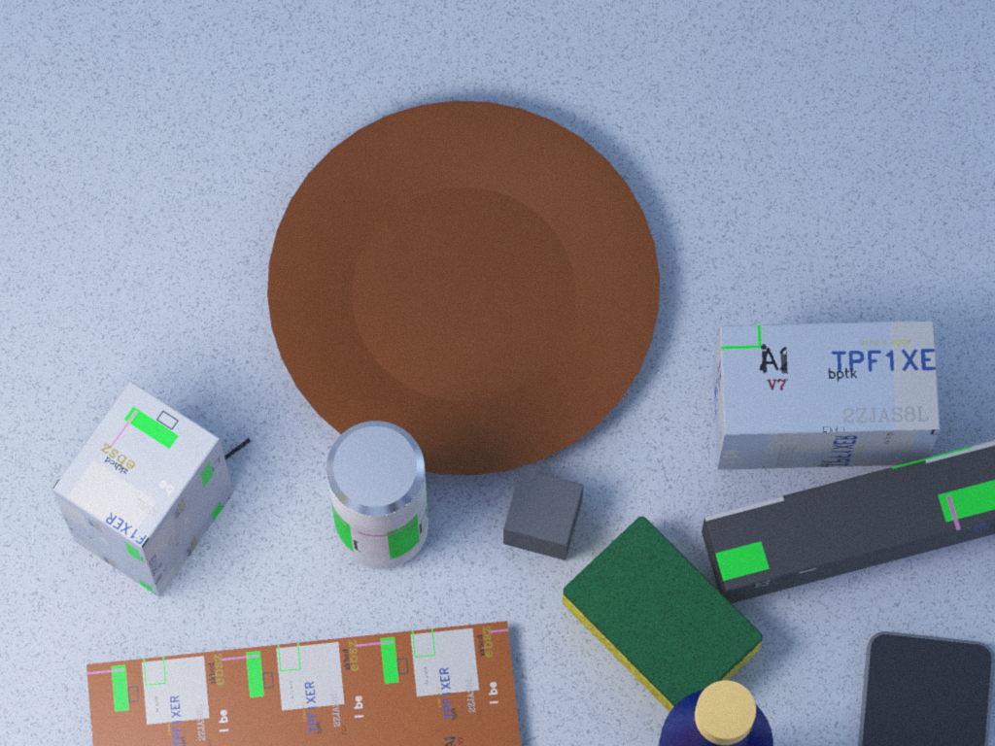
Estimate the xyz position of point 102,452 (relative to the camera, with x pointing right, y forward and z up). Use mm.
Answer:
(-214, 2186, -43)

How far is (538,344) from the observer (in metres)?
2.325

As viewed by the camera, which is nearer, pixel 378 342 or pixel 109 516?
pixel 109 516

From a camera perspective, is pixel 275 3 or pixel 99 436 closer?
pixel 99 436

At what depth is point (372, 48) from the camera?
237.9cm

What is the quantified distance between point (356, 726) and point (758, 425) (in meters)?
0.281

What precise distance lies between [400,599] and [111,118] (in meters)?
0.337

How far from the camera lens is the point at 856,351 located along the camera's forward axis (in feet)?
7.368

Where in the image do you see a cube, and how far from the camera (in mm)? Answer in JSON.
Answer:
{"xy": [543, 514], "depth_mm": 2263}

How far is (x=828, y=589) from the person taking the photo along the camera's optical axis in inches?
90.12

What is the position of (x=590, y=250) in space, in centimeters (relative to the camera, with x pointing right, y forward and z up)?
(5.4, 233.6, 7.1)

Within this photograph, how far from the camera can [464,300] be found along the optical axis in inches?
91.82

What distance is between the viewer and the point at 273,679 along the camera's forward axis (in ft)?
7.422

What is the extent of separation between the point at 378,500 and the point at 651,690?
20.9 centimetres

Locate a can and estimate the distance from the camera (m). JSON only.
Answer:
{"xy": [378, 494], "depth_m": 2.166}

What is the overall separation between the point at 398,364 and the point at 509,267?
0.087 m

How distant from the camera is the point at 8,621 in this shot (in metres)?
2.284

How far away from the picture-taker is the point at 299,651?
2267 mm
